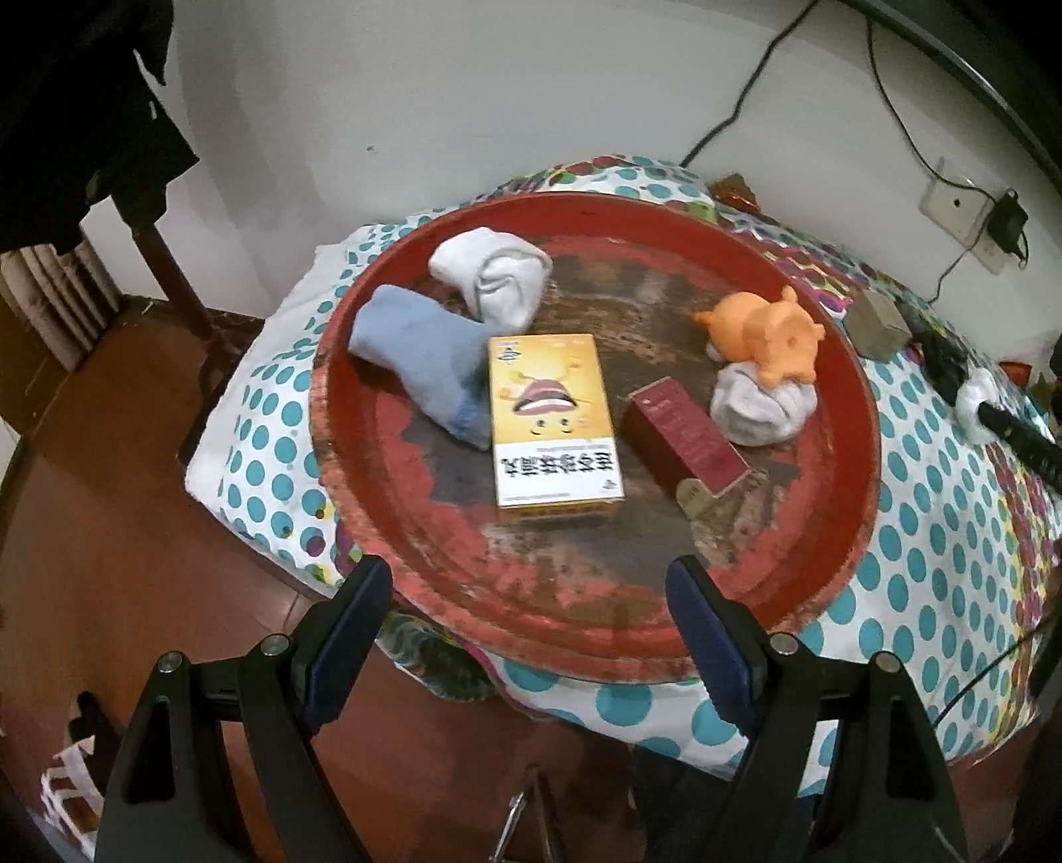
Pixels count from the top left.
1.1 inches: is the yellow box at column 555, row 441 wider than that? yes
